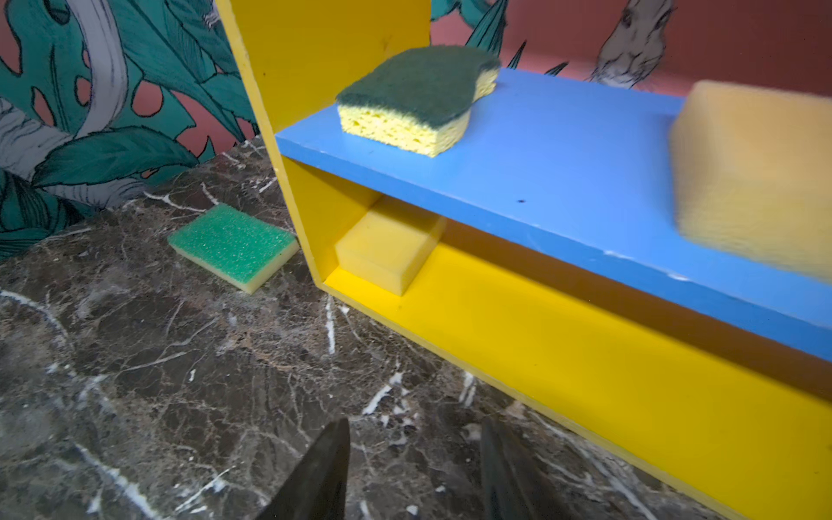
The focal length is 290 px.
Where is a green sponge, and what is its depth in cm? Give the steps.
Position in the image: (229, 242)
Edges: (215, 274), (249, 216)
Apparent span = sqrt((249 - 215)^2 + (274 - 216)^2) = 67 px
Physical span ≈ 7.3 cm
Distance from the camera = focal length * physical span / apparent span = 290 * 7.3 / 67 = 31.6 cm
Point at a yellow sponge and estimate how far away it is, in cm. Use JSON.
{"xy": [749, 136], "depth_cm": 11.6}
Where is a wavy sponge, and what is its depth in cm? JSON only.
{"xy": [405, 107], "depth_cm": 14.8}
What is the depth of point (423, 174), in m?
0.147
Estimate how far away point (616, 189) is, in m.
0.141
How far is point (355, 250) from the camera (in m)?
0.262
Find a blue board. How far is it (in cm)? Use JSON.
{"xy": [561, 145], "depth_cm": 16.9}
